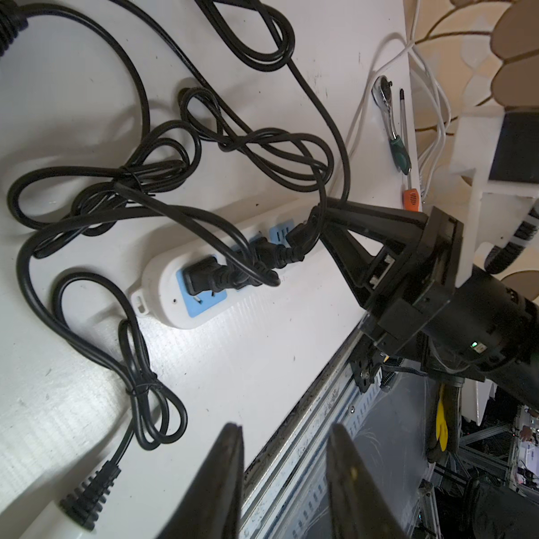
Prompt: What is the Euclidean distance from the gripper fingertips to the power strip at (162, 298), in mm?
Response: Approximately 128 millimetres.

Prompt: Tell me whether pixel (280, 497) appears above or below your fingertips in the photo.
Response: Below.

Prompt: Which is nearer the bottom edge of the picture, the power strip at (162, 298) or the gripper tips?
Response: The gripper tips.

